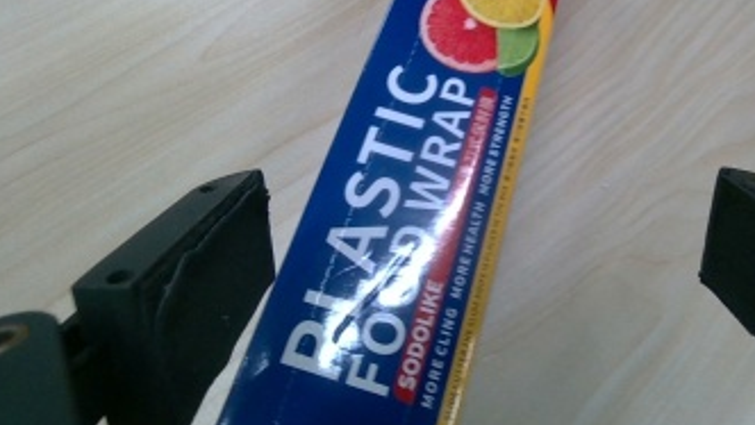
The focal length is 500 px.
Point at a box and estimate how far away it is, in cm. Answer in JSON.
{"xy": [367, 335], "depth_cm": 10.9}
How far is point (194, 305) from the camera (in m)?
0.069
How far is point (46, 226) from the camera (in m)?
0.163
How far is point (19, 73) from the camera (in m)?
0.182
